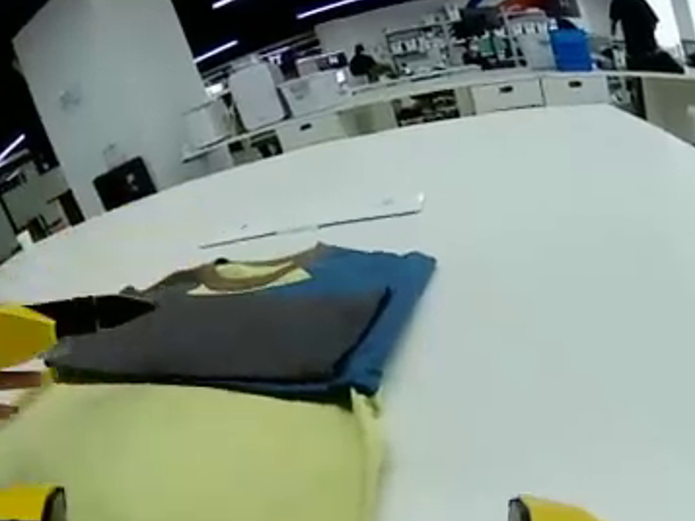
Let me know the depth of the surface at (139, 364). 10.9 inches
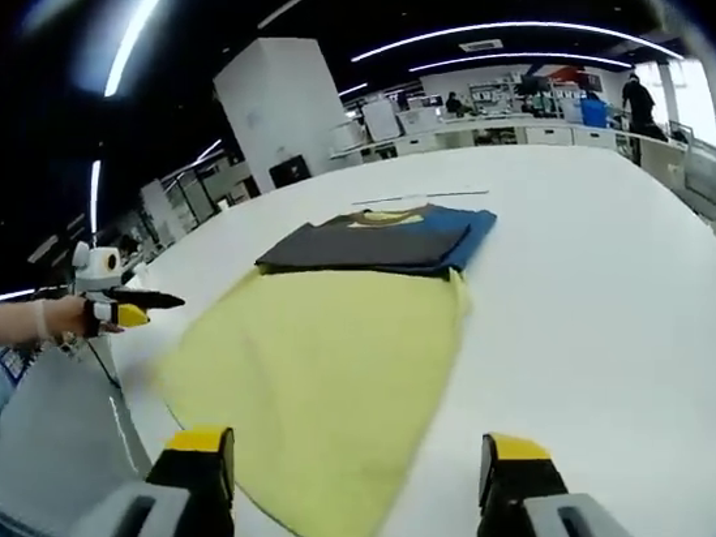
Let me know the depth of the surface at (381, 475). 4.5 inches
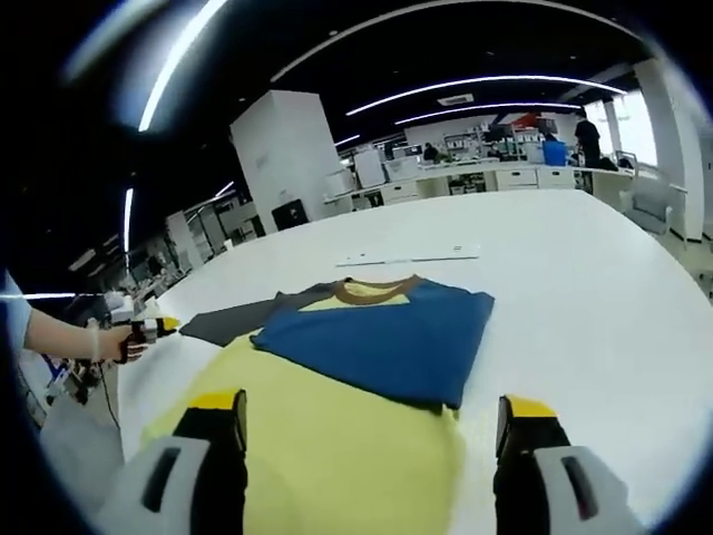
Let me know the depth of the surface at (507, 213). 20.3 inches
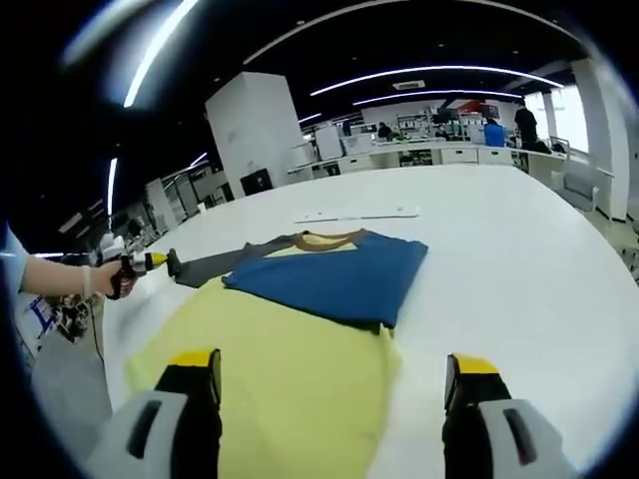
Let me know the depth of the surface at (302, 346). 7.2 inches
